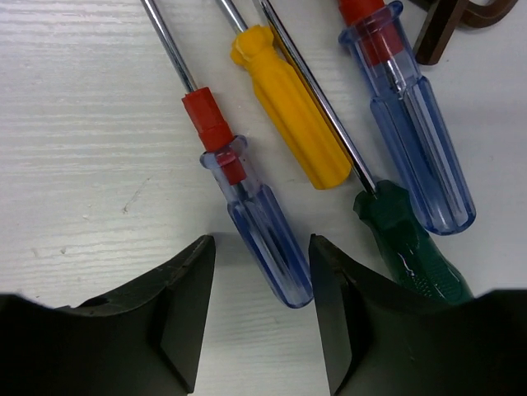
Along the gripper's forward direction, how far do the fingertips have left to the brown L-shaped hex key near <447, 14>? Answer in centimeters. Only counting the approach direction, the brown L-shaped hex key near <447, 14> is forward of the fingertip plane by 5 cm.
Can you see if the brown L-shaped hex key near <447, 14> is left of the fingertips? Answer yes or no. no
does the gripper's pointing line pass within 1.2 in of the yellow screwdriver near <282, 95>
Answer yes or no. no
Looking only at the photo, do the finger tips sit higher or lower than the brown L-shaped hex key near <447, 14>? The finger tips are lower in the photo.
